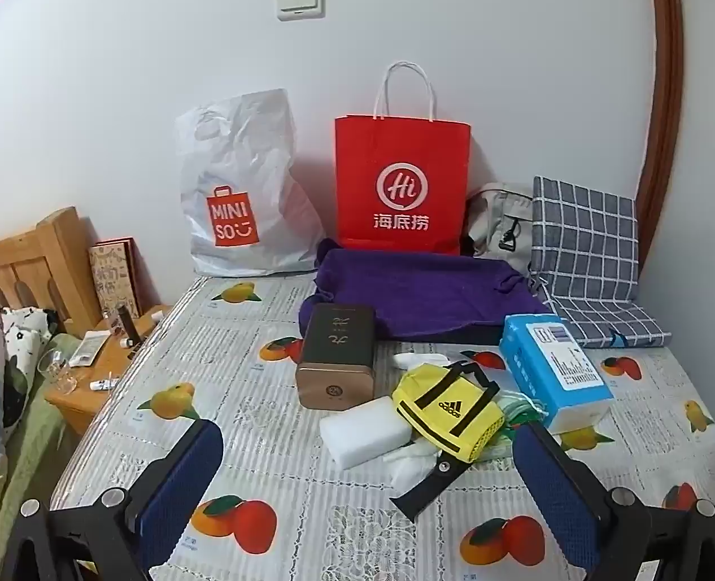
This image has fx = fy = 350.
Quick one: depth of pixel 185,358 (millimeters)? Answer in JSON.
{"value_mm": 429}
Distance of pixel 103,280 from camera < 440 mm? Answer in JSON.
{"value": false}
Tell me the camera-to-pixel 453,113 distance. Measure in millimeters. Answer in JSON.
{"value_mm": 589}
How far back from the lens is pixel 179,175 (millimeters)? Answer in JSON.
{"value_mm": 522}
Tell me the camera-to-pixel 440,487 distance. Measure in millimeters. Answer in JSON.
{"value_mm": 277}
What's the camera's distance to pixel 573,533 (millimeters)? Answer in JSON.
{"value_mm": 56}
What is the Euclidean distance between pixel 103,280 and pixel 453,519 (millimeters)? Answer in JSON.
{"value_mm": 970}
